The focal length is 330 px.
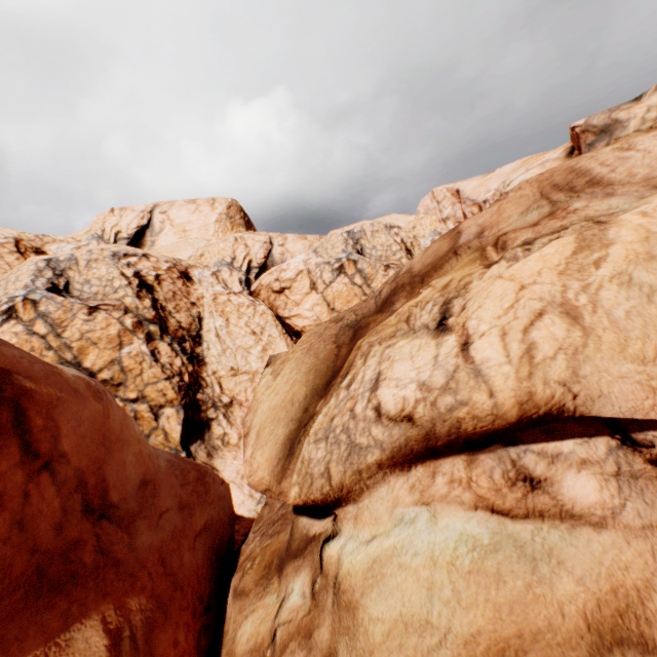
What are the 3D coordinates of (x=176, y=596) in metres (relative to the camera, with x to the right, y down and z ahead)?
(-2.93, 5.17, 6.32)

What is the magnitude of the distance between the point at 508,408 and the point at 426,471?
1971mm

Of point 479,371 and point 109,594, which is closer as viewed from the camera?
point 479,371

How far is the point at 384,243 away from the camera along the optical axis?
39781 mm

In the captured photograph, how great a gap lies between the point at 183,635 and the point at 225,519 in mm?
3840

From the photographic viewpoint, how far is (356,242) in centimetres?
3978

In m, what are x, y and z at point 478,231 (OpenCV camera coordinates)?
(3.66, -2.36, 8.00)

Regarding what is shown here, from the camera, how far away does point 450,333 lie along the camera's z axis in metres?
5.05

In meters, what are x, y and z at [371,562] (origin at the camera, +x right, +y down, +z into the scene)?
(0.65, 3.57, 5.03)

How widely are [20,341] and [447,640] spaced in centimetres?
2828

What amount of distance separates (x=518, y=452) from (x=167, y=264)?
32.3m

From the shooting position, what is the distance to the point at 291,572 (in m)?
6.43

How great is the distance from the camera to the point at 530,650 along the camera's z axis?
12.2ft

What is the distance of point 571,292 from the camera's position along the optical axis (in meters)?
3.97

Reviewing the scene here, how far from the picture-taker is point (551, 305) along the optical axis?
12.8ft

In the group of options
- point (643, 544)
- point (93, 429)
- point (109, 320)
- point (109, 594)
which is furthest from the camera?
point (109, 320)

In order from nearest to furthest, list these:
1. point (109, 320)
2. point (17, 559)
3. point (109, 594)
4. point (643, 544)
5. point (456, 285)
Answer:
point (643, 544) → point (17, 559) → point (109, 594) → point (456, 285) → point (109, 320)

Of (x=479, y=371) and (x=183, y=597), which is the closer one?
(x=479, y=371)

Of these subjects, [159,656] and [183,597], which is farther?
[183,597]

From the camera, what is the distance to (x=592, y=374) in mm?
3662

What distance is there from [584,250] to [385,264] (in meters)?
34.7

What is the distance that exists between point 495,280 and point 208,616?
8.99 m

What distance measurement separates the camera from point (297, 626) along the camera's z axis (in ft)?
18.4
